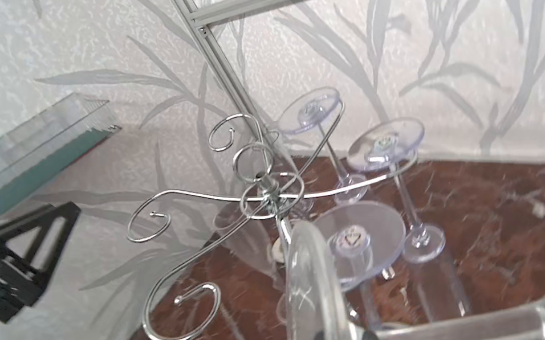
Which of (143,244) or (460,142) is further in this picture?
(143,244)

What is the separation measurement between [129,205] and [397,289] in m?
0.59

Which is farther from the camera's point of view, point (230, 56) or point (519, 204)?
point (230, 56)

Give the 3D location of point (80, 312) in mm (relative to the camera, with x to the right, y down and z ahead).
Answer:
(-356, 252, 854)

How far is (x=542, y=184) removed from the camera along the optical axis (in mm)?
569

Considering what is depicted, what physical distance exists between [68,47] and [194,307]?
52.5 cm

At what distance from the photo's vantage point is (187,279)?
88.3 cm

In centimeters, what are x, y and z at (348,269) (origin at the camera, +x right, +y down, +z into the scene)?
(5.0, 5.9, 24.8)

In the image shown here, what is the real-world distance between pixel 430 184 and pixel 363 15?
326 millimetres

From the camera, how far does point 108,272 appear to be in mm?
882

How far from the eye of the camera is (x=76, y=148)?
0.75 m

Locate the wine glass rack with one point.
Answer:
(263, 191)

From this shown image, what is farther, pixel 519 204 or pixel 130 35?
pixel 130 35

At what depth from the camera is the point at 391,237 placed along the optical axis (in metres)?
0.25

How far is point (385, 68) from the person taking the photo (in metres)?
0.72

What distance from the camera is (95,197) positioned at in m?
0.85

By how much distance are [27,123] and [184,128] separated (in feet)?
0.99

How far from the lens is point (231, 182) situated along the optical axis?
106.7 centimetres
